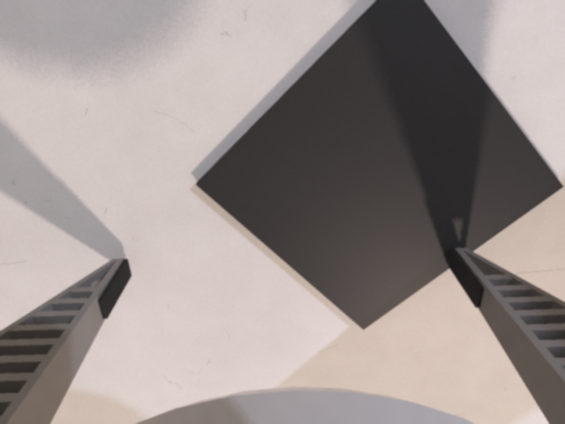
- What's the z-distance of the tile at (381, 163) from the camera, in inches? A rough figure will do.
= 5
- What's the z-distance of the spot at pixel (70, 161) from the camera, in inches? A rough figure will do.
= 5
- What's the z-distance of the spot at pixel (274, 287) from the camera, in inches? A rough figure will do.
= 6
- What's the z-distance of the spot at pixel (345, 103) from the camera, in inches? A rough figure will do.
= 5
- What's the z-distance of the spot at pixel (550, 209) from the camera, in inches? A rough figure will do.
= 5
